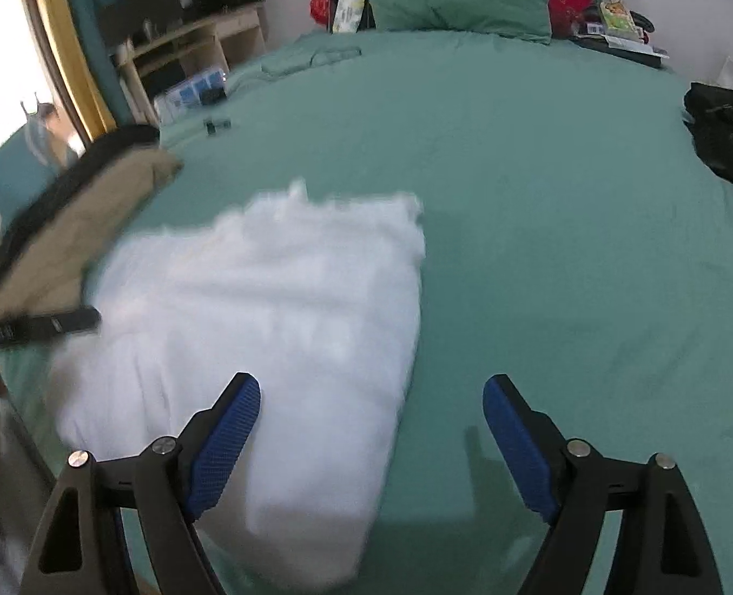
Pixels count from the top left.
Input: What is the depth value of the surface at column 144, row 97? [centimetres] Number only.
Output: 108.2
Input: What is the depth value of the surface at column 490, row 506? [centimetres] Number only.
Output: 12.1
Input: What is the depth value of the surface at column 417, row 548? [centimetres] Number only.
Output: 11.5
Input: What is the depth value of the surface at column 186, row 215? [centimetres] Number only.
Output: 30.7
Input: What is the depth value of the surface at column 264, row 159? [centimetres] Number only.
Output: 35.1
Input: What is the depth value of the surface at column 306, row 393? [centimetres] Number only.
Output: 11.9
